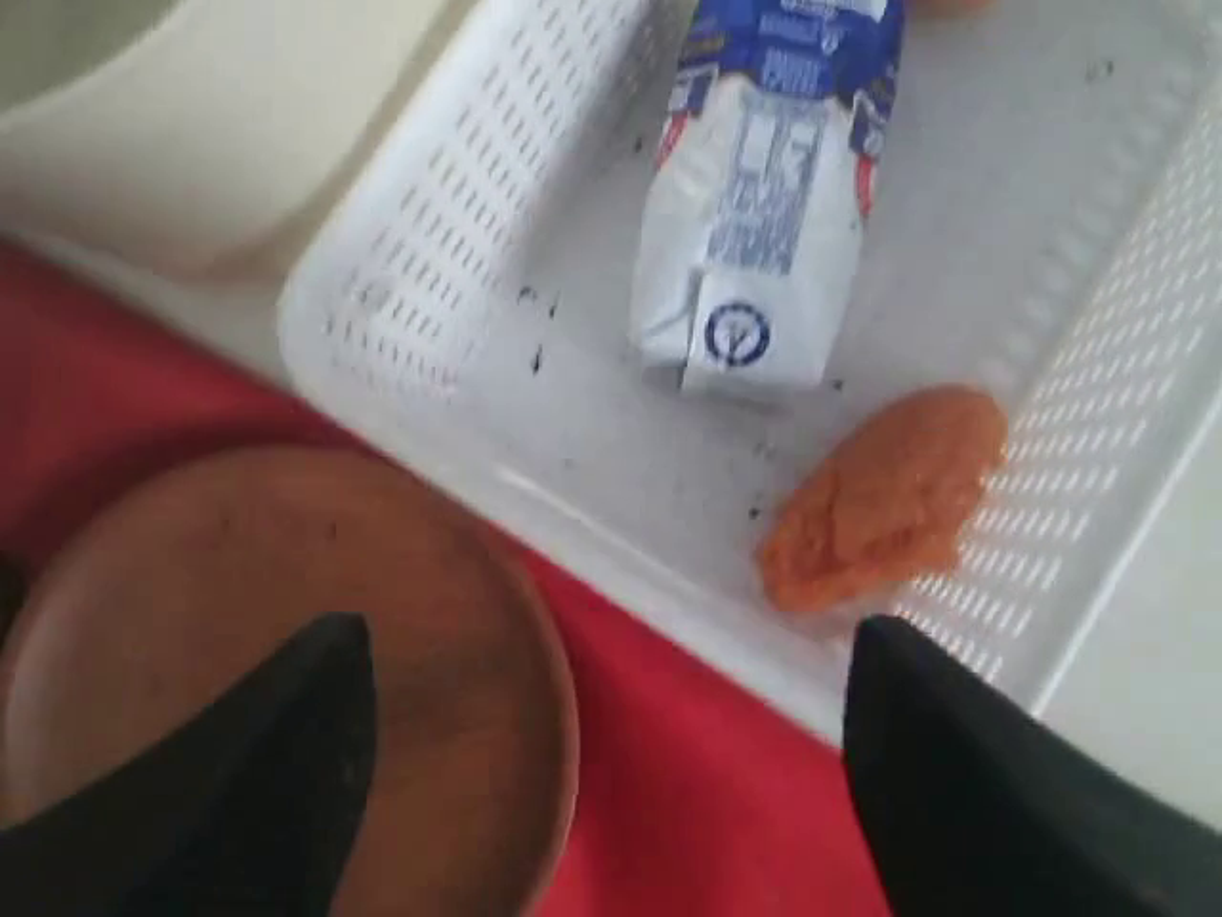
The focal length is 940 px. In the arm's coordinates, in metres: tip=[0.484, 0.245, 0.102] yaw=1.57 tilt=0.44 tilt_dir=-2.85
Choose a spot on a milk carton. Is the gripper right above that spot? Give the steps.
Milk carton: pixel (764, 191)
Where the gripper would land: (642, 638)
Offset right in the picture ≈ 0.022 m
Offset up in the picture ≈ 0.088 m
Picture right, in the arm's axes = (cos(yaw), sin(yaw)) = (cos(1.57), sin(1.57)) = (0.001, 1.000)
Picture up, in the arm's axes = (-sin(yaw), cos(yaw)) = (-1.000, 0.001)
Move = offset right · picture right + offset up · picture up = 0.022 · (0.001, 1.000) + 0.088 · (-1.000, 0.001) = (-0.088, 0.022) m
New position = tip + move = (0.484, 0.245) + (-0.088, 0.022) = (0.396, 0.267) m
Distance to move = √((-0.088)² + 0.022²) = 0.091 m
Lined up (within 0.02 m)? 0.091 ≥ 0.02, so no
